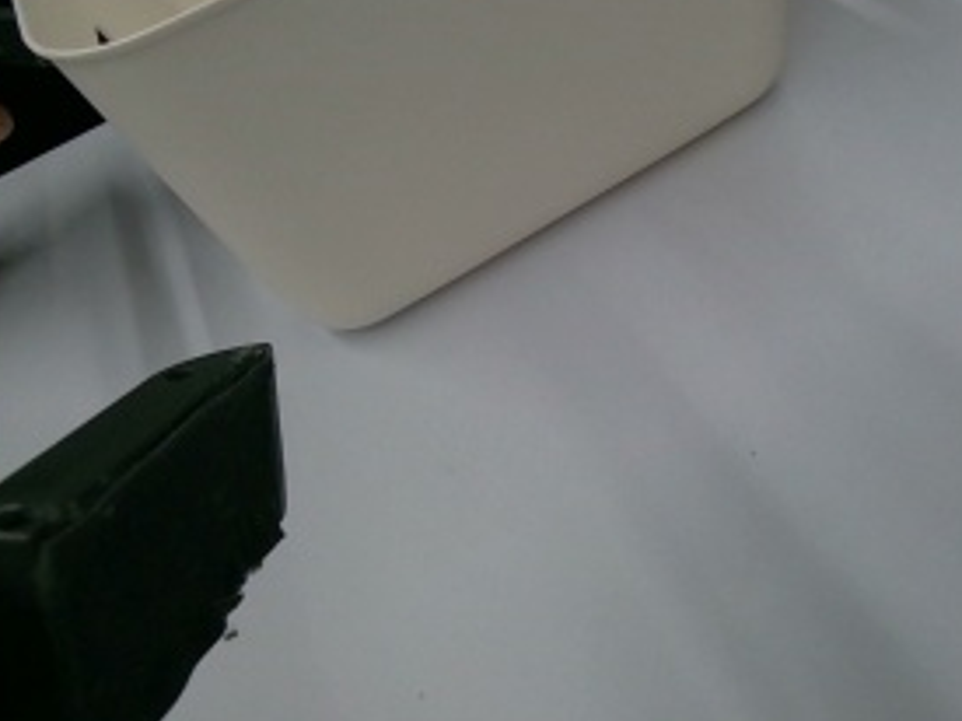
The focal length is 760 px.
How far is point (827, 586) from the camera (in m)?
0.21
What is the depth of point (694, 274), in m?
0.29
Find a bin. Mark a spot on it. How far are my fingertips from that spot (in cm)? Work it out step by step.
Where the fingertips would meet: pixel (636, 355), depth ~ 11.2 cm
Bin: pixel (390, 68), depth ~ 23.4 cm
Forward = object depth - fingertip depth = 23.4 - 11.2 = 12.2 cm
Right of the fingertips ~ -6.6 cm
Down from the fingertips ~ -8.1 cm
Distance = sqrt(forward**2 + right**2 + down**2) = sqrt(12.2**2 + (-6.6)**2 + (-8.1)**2) = 16.1 cm
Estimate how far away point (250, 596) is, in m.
0.26
